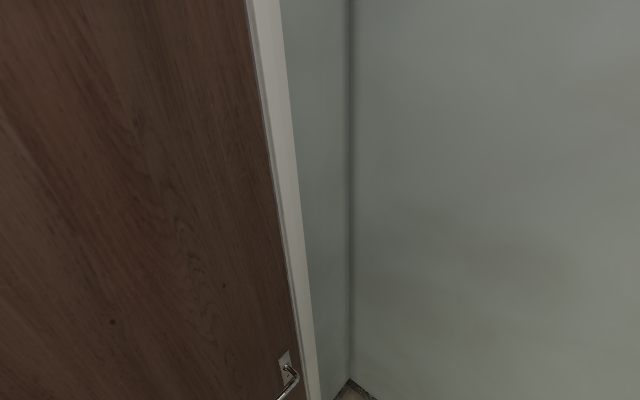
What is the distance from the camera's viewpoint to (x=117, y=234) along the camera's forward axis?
0.473m

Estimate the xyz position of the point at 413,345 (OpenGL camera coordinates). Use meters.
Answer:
(0.376, -0.585, -1.336)

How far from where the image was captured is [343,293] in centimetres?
141.6

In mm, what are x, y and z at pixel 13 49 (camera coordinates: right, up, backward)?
(-303, 149, -329)

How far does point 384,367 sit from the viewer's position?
157.2 cm

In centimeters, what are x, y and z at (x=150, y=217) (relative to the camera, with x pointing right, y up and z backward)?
(-25.6, -2.6, -50.2)

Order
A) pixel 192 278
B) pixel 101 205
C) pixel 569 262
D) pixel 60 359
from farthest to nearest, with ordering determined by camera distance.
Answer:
pixel 569 262 > pixel 192 278 > pixel 60 359 > pixel 101 205

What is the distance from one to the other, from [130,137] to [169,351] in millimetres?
413

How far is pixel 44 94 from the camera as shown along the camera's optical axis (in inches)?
14.13

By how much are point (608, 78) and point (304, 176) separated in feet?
2.186

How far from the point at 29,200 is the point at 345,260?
3.484 ft

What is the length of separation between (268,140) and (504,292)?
78.0 cm

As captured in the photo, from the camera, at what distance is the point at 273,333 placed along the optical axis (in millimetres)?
889

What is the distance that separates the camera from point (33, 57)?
0.342 m

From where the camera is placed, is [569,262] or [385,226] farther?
[385,226]

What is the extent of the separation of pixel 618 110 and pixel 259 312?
2.734 ft

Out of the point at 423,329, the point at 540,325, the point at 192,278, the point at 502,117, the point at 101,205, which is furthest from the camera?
the point at 423,329

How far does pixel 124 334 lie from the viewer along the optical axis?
0.538 meters

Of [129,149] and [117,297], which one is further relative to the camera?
[117,297]

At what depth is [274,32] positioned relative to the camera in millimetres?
541

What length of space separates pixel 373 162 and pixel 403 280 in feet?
1.500

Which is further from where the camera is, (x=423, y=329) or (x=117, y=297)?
(x=423, y=329)

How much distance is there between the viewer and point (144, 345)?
22.67 inches
